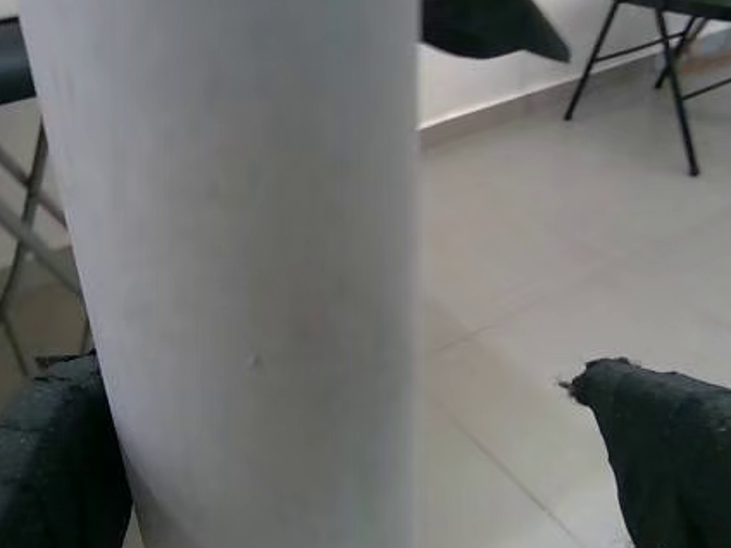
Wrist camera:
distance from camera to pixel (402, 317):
8 centimetres.
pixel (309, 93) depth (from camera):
6 centimetres.
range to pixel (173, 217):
7 centimetres.
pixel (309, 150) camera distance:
7 centimetres.
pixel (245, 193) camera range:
6 centimetres.
